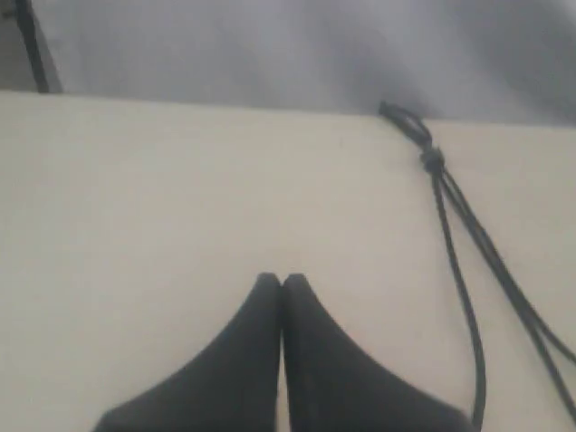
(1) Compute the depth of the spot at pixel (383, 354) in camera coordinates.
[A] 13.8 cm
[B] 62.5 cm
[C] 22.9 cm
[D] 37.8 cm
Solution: [D]
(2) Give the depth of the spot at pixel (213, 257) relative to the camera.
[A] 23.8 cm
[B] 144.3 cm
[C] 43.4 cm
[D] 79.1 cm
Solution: [C]
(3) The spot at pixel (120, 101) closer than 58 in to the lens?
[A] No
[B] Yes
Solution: [B]
